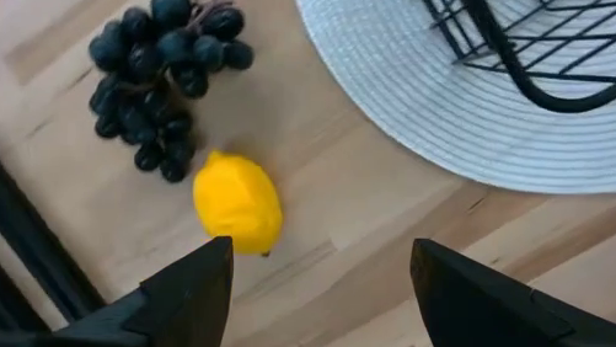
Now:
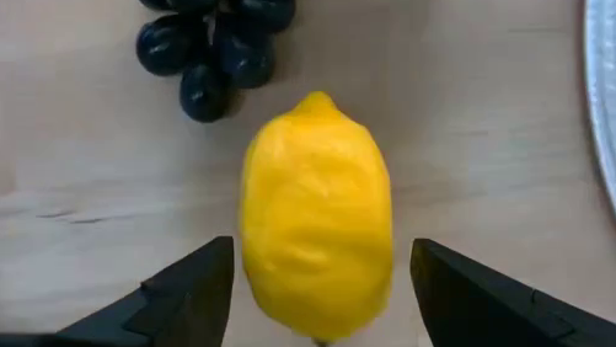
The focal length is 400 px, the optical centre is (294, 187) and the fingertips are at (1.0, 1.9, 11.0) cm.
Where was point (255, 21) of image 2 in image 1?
[176, 132]
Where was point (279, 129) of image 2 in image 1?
[199, 177]
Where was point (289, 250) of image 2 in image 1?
[220, 222]
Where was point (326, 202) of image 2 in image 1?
[225, 198]
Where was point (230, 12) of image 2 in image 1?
[164, 133]
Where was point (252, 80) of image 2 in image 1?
[188, 156]
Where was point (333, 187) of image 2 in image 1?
[226, 191]
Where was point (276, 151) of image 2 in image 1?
[200, 185]
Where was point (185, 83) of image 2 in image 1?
[162, 170]
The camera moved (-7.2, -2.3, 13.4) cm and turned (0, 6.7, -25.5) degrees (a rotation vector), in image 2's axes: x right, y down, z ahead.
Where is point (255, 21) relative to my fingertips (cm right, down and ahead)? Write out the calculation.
Same point in image 1: (176, 132)
Lens distortion: small
Corrected for the turn = (176, 132) rotated by (0, -6.7, 25.5) degrees = (162, 72)
Disparity in x = 162 - 255 = -93 px
Pixels from centre = 162 - 294 = -132 px
Depth = (focal length × move right - pixels from centre × move ahead) / disparity = (400 × (-7.2) - (-132) × 13.4) / (-93) = (-2880 - (-1768.8)) / (-93) = -1111.2 / (-93) = 11.9 cm
Right of the camera = (x - centre x) × depth / focal length = (255 - 294) × 11.9 / 400 = -1.2 cm
Down from the camera = (y - centre y) × depth / focal length = (21 - 187) × 11.9 / 400 = -4.9 cm
From the fingertips = (right, down, depth) - fingertips = (-1.2, -4.9, 11.9) - (1.0, 1.9, 11.0) = (-2.2, -6.8, 0.9) cm
If I closed now, would that point be between the fingertips? no
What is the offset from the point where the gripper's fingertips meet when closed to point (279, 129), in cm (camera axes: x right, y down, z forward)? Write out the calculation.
Same point in image 1: (199, 177)
Lens distortion: small
Corrected for the turn = (199, 177) rotated by (0, -6.7, 25.5) degrees = (164, 125)
Disparity in x = 164 - 279 = -115 px
Pixels from centre = 164 - 294 = -130 px
Depth = (focal length × move right - pixels from centre × move ahead) / disparity = (400 × (-7.2) - (-130) × 13.4) / (-115) = (-2880 - (-1742)) / (-115) = -1138 / (-115) = 9.9 cm
Right of the camera = (x - centre x) × depth / focal length = (279 - 294) × 9.9 / 400 = -0.4 cm
Down from the camera = (y - centre y) × depth / focal length = (129 - 187) × 9.9 / 400 = -1.4 cm
From the fingertips = (right, down, depth) - fingertips = (-0.4, -1.4, 9.9) - (1.0, 1.9, 11.0) = (-1.4, -3.3, -1.1) cm
If I closed now, would that point be between the fingertips? no
